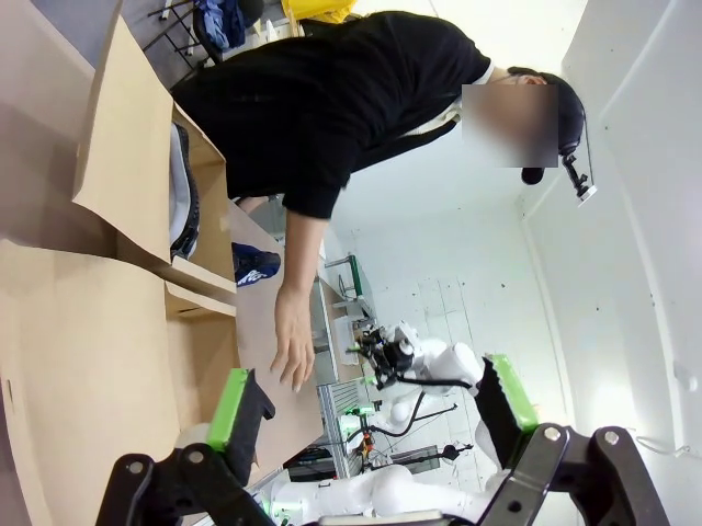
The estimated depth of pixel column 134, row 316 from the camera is 33.8cm.
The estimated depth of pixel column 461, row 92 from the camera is 71.2cm.
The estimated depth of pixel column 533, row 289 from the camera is 359.5cm.
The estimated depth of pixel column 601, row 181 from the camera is 242.5cm.
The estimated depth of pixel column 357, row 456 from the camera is 200.1cm.
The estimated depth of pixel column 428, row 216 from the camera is 399.6cm.
